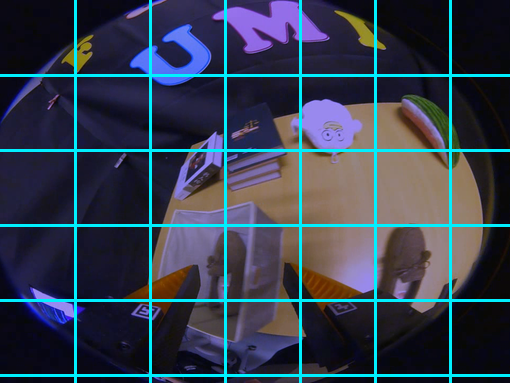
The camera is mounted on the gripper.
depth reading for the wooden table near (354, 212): 34.5 cm.
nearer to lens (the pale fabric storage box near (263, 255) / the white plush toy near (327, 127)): The pale fabric storage box.
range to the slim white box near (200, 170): 51.1 cm.
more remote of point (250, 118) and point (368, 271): Point (250, 118).
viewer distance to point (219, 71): 51.1 cm.
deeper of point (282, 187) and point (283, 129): Point (283, 129).
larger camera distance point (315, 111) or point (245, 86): Point (245, 86).
